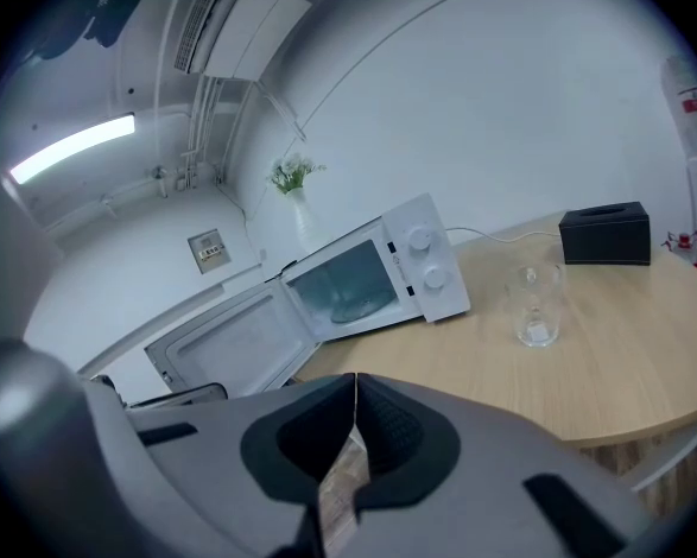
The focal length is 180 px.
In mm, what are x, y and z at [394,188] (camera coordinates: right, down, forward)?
(295, -591, 1076)

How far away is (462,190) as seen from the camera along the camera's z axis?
835 millimetres

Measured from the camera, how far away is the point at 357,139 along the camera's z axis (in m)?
1.083

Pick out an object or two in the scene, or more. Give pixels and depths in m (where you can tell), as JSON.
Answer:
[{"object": "clear glass cup", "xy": [536, 303]}, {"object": "white microwave", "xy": [381, 274], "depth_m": 0.676}]

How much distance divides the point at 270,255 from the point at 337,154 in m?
1.730

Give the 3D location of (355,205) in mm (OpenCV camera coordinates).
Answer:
(52, -556, 1315)

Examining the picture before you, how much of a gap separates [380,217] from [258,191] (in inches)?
92.87

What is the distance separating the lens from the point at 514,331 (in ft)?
0.713

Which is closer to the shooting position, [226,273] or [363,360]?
[363,360]

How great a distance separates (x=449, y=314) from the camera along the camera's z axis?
333 mm

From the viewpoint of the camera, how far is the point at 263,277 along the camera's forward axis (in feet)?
8.867

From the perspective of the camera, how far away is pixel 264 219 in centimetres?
222.6

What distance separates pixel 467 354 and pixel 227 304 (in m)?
0.486

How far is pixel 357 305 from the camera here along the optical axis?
593 millimetres

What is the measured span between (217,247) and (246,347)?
2643 millimetres

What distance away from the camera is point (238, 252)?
2504 millimetres

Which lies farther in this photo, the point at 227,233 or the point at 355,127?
the point at 227,233

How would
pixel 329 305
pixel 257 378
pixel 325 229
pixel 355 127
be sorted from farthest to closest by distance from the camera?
pixel 355 127
pixel 329 305
pixel 325 229
pixel 257 378
